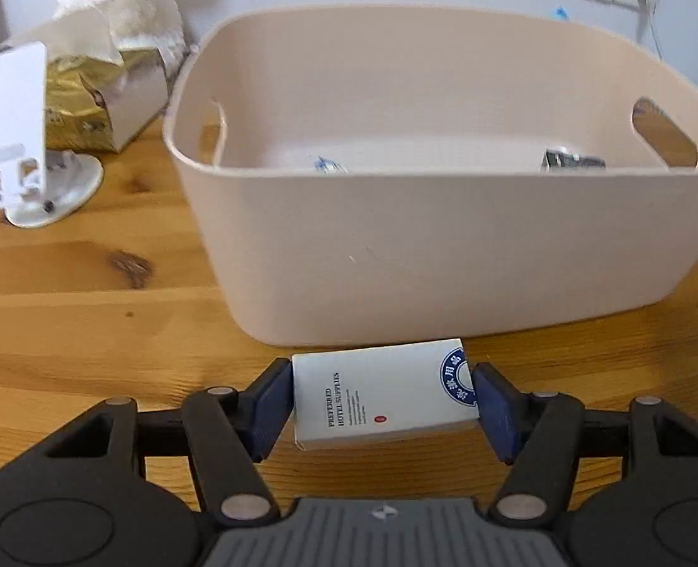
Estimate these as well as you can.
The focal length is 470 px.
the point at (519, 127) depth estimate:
35.3 cm
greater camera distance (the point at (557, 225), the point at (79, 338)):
The point at (79, 338)
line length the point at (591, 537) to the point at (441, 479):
15.7 cm
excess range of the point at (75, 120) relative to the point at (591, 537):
29.6 cm
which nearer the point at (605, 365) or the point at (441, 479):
The point at (441, 479)
